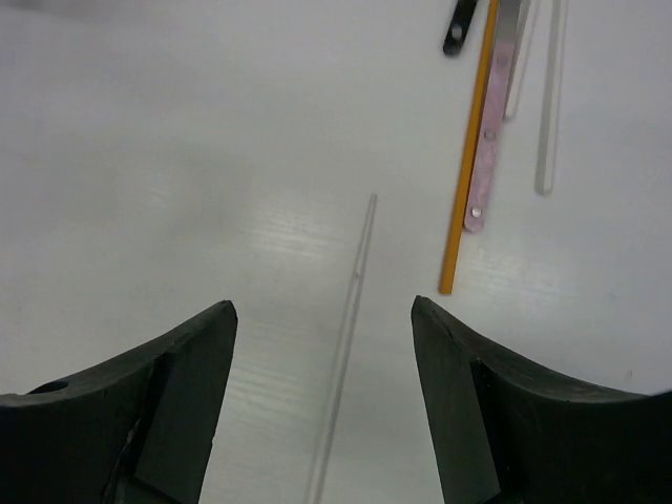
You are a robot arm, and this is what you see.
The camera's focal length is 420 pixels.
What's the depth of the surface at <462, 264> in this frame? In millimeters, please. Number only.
248
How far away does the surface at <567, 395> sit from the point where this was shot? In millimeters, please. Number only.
63
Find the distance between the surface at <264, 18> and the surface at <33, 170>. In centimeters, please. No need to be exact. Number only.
19
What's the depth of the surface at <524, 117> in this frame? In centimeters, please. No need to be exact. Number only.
25
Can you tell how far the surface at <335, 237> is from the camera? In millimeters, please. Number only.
257
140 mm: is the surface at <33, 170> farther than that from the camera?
Yes
